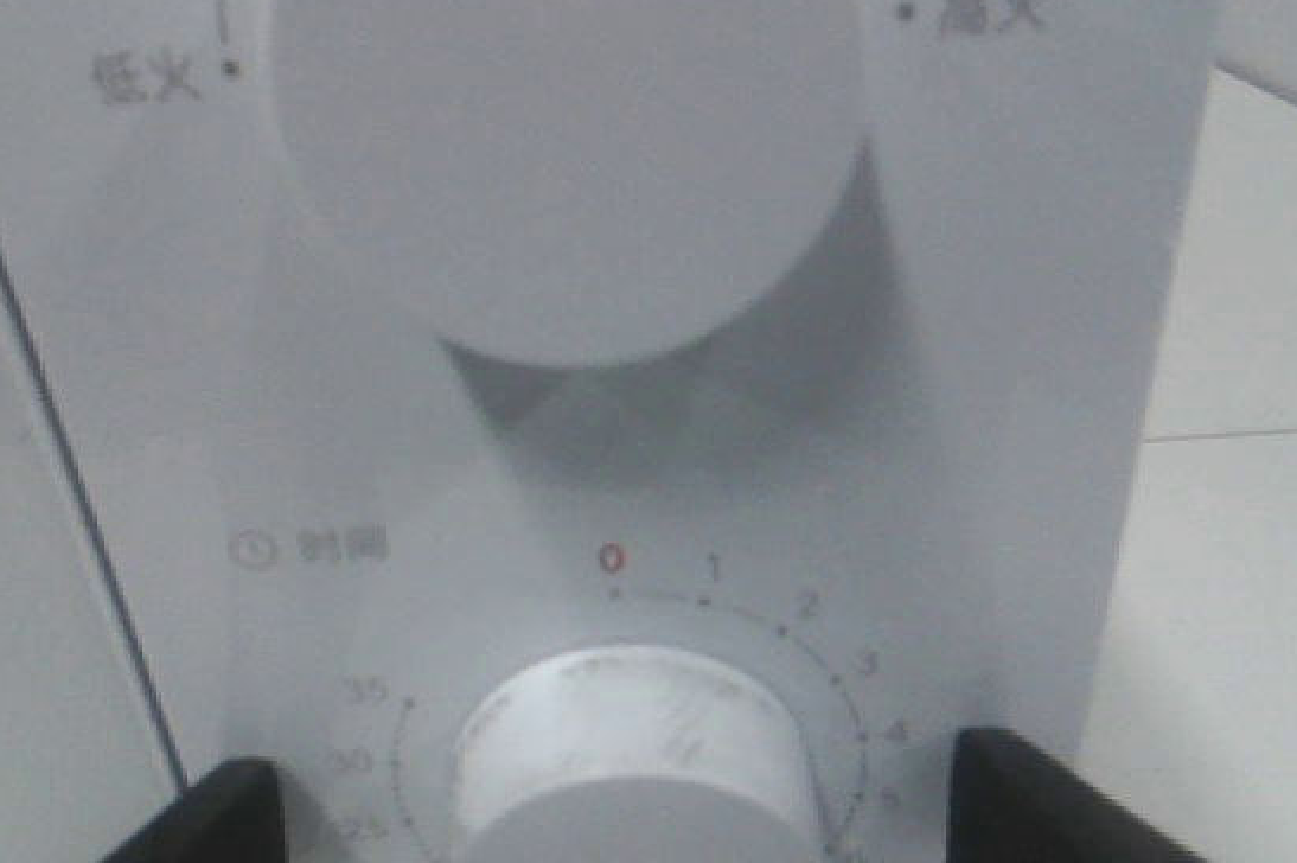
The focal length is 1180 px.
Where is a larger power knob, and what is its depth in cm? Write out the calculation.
Location: (565, 157)
Opposite edges: (302, 180), (845, 180)
Size in pixels = 845 - 302 = 543 px
Physical size: about 3.4 cm
Distance from the camera = focal length * physical size / size in pixels = 1180 * 3.4 / 543 = 7.4 cm
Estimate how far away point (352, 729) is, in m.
0.117
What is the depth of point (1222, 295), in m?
0.465
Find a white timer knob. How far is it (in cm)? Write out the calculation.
Location: (636, 847)
Opposite edges: (454, 836), (826, 836)
Size in pixels = 826 - 454 = 372 px
Physical size: about 3.4 cm
Distance from the camera = focal length * physical size / size in pixels = 1180 * 3.4 / 372 = 10.8 cm
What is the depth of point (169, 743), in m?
0.116
